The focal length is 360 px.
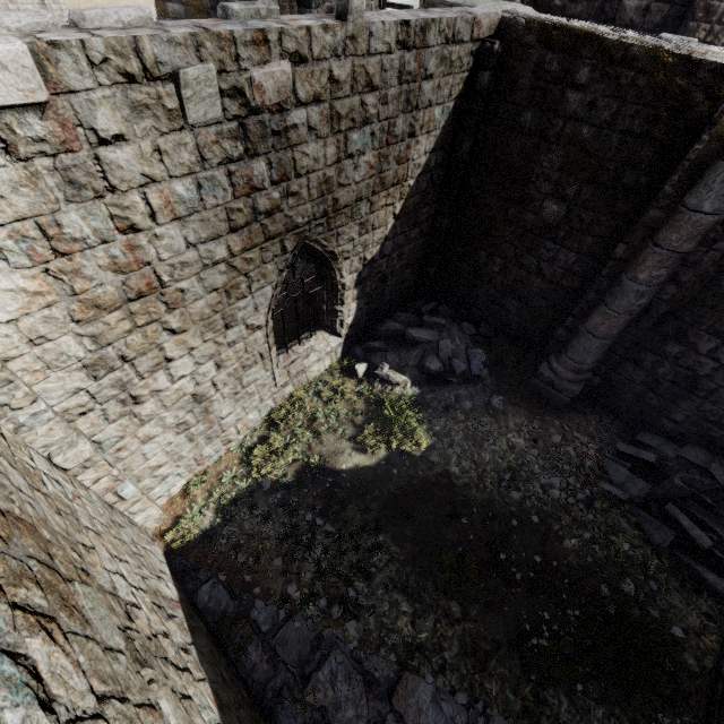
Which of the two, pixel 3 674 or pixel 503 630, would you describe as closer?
pixel 3 674

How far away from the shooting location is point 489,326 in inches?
393

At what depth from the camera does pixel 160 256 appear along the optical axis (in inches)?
169

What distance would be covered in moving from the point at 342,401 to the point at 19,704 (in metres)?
7.35

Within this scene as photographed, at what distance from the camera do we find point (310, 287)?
11094 mm

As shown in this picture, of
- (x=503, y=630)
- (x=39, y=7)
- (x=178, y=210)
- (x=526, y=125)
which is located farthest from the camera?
(x=39, y=7)

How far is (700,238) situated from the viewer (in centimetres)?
580

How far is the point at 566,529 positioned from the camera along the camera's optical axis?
7.20 m

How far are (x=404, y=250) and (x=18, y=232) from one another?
279 inches

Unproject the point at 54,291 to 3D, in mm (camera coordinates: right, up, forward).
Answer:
(-3120, 718, 3678)

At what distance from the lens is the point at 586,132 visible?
6.32m

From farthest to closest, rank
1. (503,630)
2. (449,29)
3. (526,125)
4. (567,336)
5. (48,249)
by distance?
(567,336)
(526,125)
(503,630)
(449,29)
(48,249)

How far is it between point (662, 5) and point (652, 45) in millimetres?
5030

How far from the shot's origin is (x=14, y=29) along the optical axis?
2.92 m

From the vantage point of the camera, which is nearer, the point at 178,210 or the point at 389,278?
the point at 178,210

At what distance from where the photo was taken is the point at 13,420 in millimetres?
3857

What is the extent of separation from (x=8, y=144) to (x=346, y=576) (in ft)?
23.4

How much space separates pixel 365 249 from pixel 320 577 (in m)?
6.35

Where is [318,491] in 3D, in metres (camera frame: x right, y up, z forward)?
(-0.89, -2.65, 7.40)

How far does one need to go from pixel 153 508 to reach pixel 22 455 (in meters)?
3.24

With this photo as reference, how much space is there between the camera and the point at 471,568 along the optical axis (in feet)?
21.8

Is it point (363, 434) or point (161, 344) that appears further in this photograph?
point (363, 434)

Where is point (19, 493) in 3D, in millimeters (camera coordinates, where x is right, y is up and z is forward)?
(-2777, -1069, 2938)
